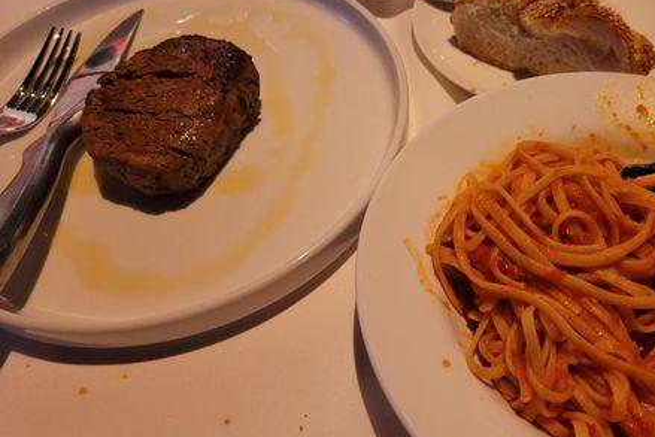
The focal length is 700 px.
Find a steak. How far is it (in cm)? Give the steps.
Position in the image: (172, 114)
Edges: (94, 160), (254, 66)
Span in the image = √((254 − 94)² + (160 − 66)²) = 186 px
True span ≈ 9.5 cm
Depth = focal length × true span / span in the image = 700 × 9.5 / 186 = 35.8 cm
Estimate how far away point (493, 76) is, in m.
0.401
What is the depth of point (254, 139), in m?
0.380
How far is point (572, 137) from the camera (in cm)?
33.3
